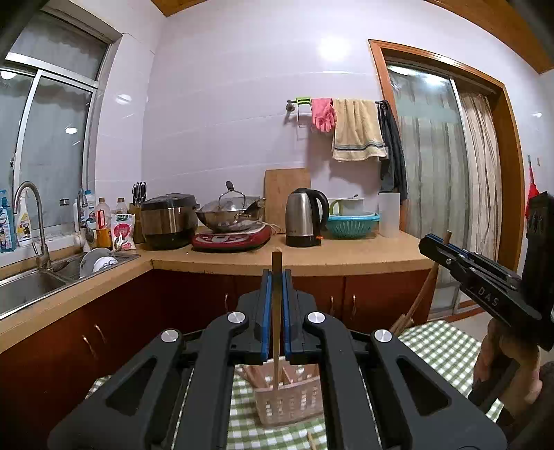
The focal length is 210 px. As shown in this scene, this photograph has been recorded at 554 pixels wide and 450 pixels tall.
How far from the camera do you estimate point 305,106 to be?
3.573ft

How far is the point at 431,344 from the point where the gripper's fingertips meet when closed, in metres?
0.589

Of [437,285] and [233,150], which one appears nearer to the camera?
[233,150]

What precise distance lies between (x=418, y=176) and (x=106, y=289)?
1885mm

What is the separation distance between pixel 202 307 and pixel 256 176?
0.786 meters

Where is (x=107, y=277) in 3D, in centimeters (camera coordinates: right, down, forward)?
(-55.4, 17.5, 51.5)

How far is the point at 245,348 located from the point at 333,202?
97.5 centimetres

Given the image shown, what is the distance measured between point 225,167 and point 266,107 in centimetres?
44.8

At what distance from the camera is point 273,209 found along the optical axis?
1.176 meters

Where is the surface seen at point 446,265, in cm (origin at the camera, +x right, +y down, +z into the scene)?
(15.3, 3.8, 14.6)

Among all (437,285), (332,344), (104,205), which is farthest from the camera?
(437,285)

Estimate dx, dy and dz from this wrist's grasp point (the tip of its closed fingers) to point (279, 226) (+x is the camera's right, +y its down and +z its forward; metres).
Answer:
(0.010, -0.017, 1.032)

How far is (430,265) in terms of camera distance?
581mm

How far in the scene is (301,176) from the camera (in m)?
1.161

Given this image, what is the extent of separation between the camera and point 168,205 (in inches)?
33.73

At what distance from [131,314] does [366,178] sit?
51.56 inches

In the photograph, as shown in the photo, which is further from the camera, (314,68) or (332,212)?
(314,68)

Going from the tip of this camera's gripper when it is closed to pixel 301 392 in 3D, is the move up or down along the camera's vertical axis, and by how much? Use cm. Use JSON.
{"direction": "down", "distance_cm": 22.0}

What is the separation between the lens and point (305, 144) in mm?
1159

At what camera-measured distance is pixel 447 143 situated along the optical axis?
4.051 feet

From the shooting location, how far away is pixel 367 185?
1.133 m

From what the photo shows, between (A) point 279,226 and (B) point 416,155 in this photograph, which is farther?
(B) point 416,155

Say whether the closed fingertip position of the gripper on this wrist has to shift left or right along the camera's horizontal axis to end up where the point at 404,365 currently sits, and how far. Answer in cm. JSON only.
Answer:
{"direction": "right", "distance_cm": 4.2}

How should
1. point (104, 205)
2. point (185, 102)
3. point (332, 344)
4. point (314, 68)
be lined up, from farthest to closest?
1. point (185, 102)
2. point (314, 68)
3. point (104, 205)
4. point (332, 344)

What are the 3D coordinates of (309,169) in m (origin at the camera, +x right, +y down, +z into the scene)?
(0.179, -0.306, 1.174)

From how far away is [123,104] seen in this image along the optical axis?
1042 mm

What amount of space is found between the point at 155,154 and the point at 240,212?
3.235 feet
